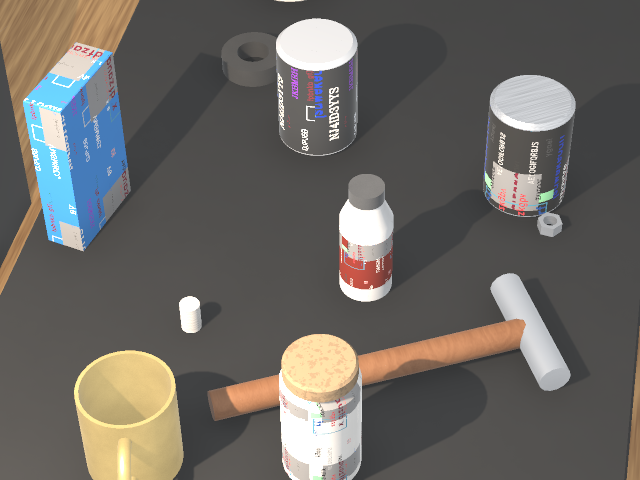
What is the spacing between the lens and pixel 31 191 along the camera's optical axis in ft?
8.294

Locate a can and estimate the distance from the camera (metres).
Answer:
[317, 86], 1.439 metres

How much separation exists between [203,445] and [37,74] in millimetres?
1586

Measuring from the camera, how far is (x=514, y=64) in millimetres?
1596

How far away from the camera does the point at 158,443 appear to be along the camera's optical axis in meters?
1.198

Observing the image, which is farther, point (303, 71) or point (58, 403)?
point (303, 71)

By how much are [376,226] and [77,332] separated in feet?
0.879

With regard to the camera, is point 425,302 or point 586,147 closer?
point 425,302

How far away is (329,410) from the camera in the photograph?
1.157 meters

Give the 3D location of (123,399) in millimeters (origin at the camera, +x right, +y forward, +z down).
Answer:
(-154, 1258, 125)

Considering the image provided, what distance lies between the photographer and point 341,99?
1459 mm

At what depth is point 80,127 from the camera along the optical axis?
134.4 cm

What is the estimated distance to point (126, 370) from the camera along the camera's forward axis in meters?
1.235

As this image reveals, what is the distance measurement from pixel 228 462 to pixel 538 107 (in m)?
0.407

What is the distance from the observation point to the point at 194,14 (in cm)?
166.1

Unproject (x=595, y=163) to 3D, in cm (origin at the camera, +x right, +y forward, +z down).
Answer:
(25.6, 149.1, -7.1)

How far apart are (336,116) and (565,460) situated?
1.315 ft
